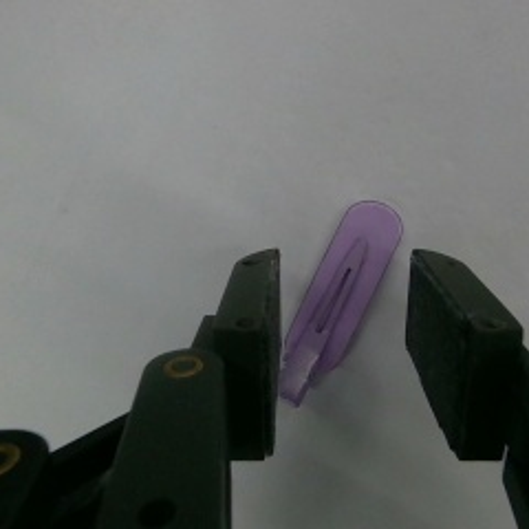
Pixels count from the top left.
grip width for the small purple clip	1.4 cm
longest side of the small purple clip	5.4 cm
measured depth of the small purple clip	11.9 cm
